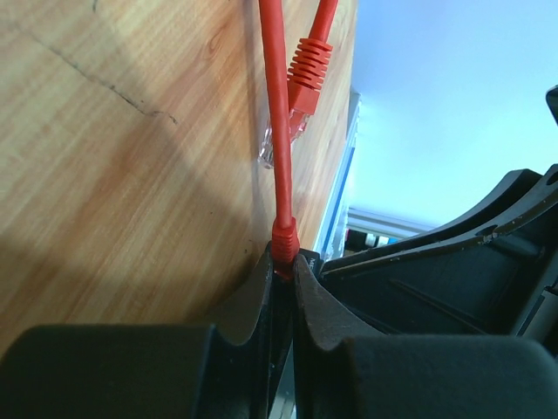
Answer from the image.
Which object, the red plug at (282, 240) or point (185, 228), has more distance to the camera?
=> red plug at (282, 240)
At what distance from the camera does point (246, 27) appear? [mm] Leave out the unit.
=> 91
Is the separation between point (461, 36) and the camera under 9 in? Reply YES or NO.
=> NO
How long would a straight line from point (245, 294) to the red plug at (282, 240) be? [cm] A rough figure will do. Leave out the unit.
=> 4
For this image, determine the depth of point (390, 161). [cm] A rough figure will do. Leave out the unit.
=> 52
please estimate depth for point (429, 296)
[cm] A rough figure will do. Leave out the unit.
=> 15
